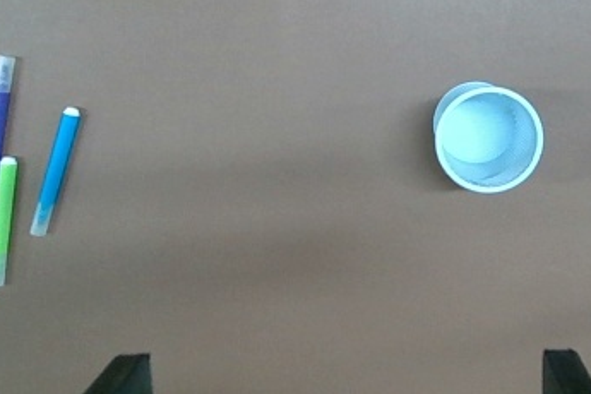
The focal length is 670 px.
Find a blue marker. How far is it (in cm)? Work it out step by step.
Position in the image: (55, 168)
Edges: (39, 235), (72, 109)
Size in pixels = sqrt((72 - 39)^2 + (235 - 109)^2) = 130 px
True size: about 13.3 cm
Depth = focal length * true size / size in pixels = 670 * 13.3 / 130 = 68.5 cm
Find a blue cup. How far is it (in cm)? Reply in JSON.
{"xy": [490, 139], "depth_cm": 64.0}
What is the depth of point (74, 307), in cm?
66.8
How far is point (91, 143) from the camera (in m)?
0.650
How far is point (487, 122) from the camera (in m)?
0.638
